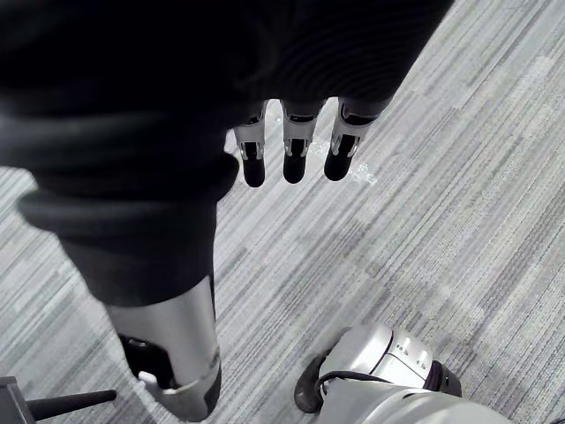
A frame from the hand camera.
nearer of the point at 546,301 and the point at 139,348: the point at 139,348
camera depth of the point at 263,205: 69 cm
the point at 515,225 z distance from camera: 53 cm
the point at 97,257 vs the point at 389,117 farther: the point at 389,117
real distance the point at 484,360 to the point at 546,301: 16 cm
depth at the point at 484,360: 48 cm
